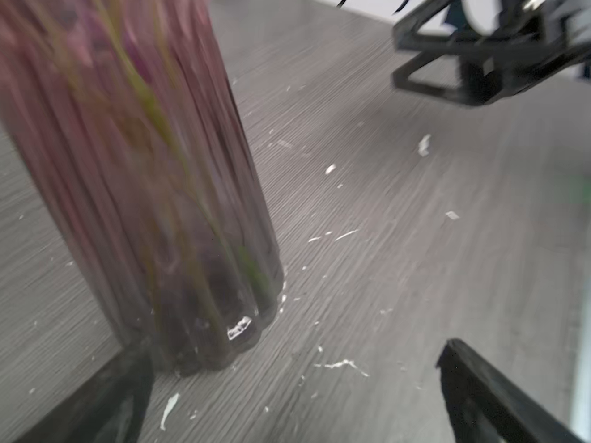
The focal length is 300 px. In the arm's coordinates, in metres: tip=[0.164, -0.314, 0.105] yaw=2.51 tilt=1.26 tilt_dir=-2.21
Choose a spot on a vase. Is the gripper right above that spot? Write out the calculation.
Vase: pixel (74, 18)
Where the gripper would land: (287, 427)
Offset right in the image ≈ -0.063 m
Offset up in the image ≈ 0.063 m
Image right, in the arm's axes = (cos(yaw), sin(yaw)) = (cos(2.51), sin(2.51)) = (-0.807, 0.590)
Image up, in the arm's axes = (-sin(yaw), cos(yaw)) = (-0.590, -0.807)
Move = offset right × image right + offset up × image up = -0.063 × (-0.807, 0.590) + 0.063 × (-0.590, -0.807) = (0.014, -0.088) m
Target = tip + move = (0.164, -0.314) + (0.014, -0.088) = (0.178, -0.402) m
Length of the move = √(0.014² + (-0.088)²) = 0.089 m
Lined up (within 0.02 m)? 0.089 ≥ 0.02, so no
